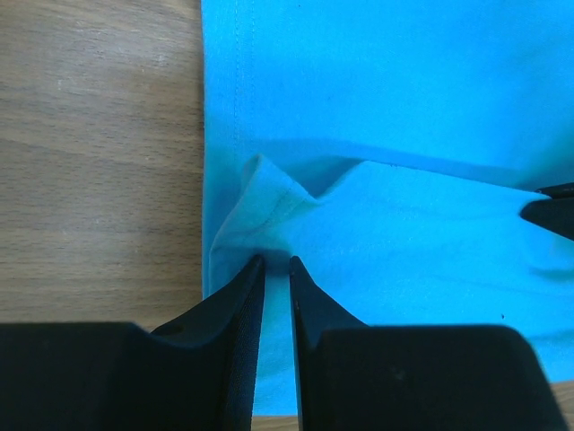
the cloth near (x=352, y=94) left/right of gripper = right
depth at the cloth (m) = 0.139
